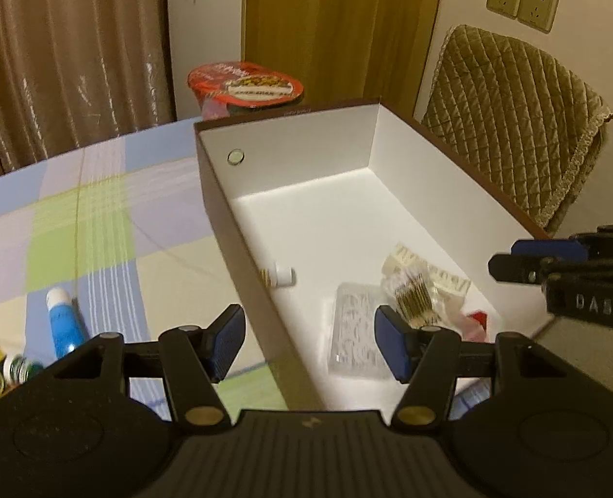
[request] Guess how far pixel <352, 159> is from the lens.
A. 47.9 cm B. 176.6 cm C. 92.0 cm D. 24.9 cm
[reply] A
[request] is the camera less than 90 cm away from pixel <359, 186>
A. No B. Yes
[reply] B
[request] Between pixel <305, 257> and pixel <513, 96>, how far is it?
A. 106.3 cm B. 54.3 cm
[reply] B
